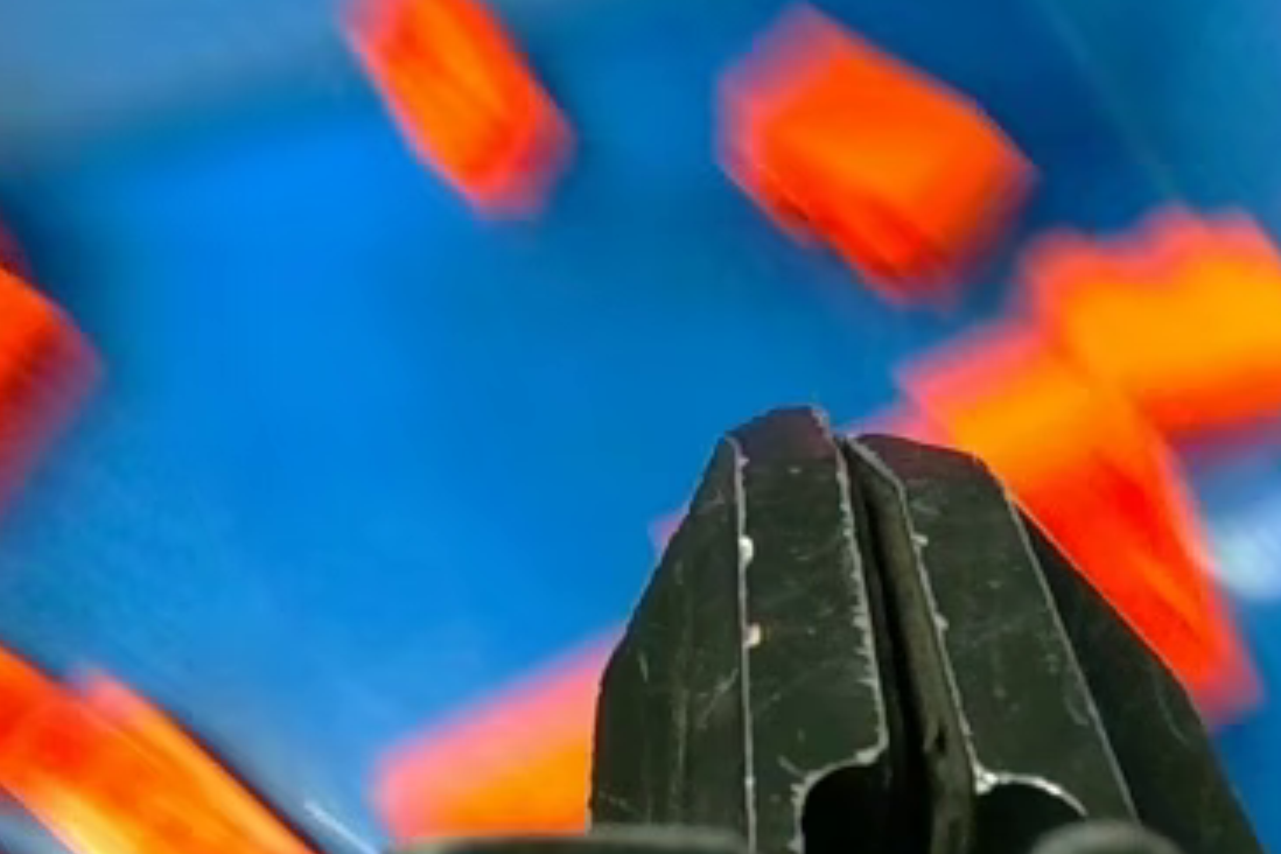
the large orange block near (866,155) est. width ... 2.5 centimeters
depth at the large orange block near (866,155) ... 17.6 centimeters
